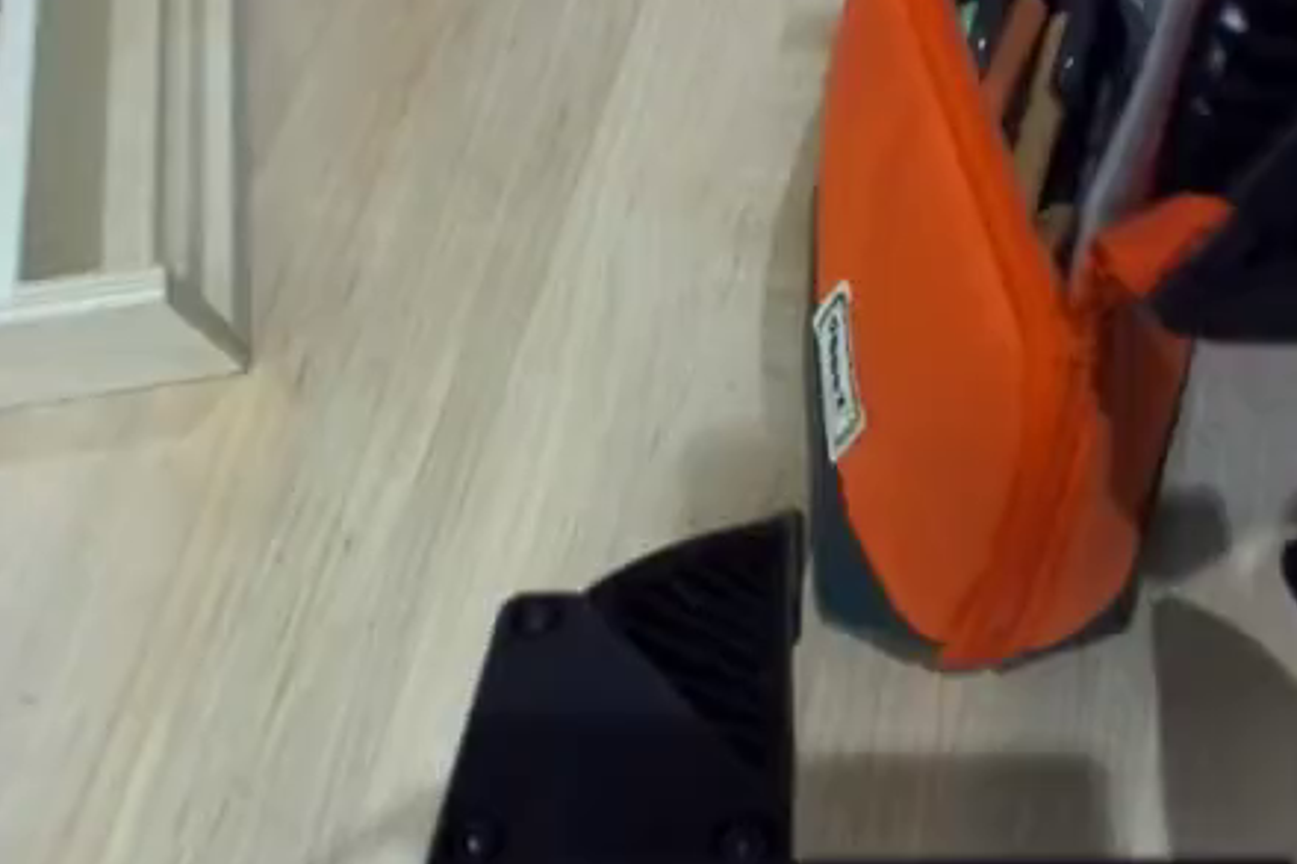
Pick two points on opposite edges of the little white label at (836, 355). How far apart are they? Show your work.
Real size ≈ 3.6 cm
Endpoints: (830, 294), (847, 449)
Size in the image = √((847 - 830)² + (449 - 294)²) = 156 px
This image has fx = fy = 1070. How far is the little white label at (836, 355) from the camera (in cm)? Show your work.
Depth = focal length · real size / size in the image = 1070 · 3.6 / 156 = 24.7 cm
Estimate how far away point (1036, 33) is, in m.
0.291
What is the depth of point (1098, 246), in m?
0.174
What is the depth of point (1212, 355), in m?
0.300
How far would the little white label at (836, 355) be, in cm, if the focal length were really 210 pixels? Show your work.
Depth = focal length · real size / size in the image = 210 · 3.6 / 156 = 4.8 cm
